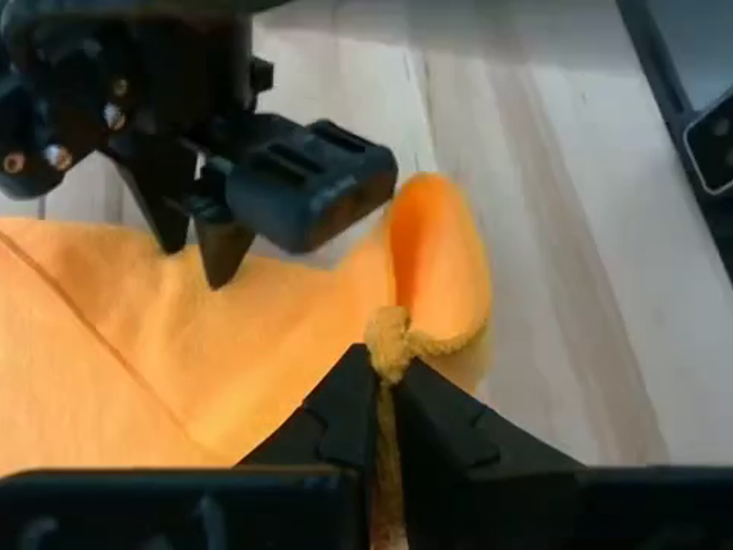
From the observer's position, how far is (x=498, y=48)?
31.8cm

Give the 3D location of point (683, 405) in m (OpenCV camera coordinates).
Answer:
(0.152, 0.063, 0.246)

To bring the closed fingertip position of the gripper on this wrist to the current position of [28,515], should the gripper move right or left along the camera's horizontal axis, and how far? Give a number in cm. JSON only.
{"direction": "left", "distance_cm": 2.7}

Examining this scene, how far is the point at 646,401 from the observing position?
24.5cm

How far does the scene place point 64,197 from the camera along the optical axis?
0.262 meters

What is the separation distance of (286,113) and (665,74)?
0.766ft

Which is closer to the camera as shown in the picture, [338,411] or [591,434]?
[338,411]

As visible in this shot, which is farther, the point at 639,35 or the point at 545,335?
the point at 639,35

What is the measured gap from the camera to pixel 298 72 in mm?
302

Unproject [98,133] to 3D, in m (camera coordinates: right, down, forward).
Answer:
(-0.085, -0.045, 0.151)

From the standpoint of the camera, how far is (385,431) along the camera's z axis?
0.091 meters

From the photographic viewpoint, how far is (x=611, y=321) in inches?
10.16

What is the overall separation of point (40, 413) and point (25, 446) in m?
0.015

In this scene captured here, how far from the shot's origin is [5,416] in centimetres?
21.1

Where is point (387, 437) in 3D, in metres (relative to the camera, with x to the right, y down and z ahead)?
(0.004, 0.030, 0.091)

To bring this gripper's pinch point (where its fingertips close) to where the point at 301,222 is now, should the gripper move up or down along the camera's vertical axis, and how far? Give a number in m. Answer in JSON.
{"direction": "up", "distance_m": 0.036}

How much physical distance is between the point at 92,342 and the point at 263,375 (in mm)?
83

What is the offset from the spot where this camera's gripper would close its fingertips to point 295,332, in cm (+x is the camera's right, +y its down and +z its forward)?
(-3.7, 0.8, 13.0)

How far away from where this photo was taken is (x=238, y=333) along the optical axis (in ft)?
0.778

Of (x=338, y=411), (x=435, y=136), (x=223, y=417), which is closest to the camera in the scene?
(x=338, y=411)

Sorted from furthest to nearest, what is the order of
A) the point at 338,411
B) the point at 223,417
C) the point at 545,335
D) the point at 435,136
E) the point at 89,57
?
1. the point at 435,136
2. the point at 545,335
3. the point at 223,417
4. the point at 89,57
5. the point at 338,411

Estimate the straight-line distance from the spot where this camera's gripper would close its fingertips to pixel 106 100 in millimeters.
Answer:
118

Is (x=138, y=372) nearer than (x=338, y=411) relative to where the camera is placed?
No

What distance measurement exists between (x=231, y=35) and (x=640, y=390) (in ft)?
0.784

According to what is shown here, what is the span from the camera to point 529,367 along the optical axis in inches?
9.73

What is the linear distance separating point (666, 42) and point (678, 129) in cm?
6.8

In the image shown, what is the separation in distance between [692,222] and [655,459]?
0.426 ft
